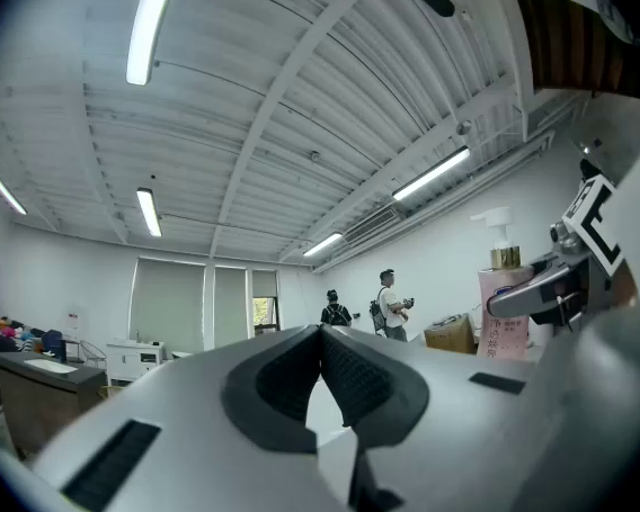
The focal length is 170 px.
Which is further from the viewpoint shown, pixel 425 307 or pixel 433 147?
pixel 425 307

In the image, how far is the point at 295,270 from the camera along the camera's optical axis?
4.760 metres

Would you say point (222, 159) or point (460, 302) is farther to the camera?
point (460, 302)

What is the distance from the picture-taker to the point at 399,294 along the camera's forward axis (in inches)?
130.32

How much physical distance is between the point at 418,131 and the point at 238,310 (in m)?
4.525

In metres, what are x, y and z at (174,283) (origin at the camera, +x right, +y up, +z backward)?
(-3.058, -0.622, -2.905)

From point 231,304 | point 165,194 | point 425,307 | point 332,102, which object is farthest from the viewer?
point 231,304

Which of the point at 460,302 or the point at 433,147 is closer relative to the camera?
the point at 433,147

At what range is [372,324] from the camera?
3693mm

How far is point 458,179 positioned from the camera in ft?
7.834

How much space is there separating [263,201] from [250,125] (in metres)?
1.185

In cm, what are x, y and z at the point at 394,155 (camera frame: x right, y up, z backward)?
(96.6, 126.3, -185.7)

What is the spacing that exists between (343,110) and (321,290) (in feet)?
14.545

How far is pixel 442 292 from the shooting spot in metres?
2.684

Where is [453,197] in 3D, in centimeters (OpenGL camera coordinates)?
(219.4, 92.1, -228.2)

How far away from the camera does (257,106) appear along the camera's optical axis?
3.695ft

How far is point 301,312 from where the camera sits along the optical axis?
4.375m

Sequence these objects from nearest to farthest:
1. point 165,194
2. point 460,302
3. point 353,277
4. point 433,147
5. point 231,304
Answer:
point 433,147
point 165,194
point 460,302
point 231,304
point 353,277

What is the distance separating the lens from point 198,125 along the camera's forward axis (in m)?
1.119

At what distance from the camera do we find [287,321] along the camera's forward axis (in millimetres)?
4075

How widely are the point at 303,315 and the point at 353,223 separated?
2705 millimetres

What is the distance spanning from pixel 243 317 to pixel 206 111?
3.797 m

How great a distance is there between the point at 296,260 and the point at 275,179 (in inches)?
112.22
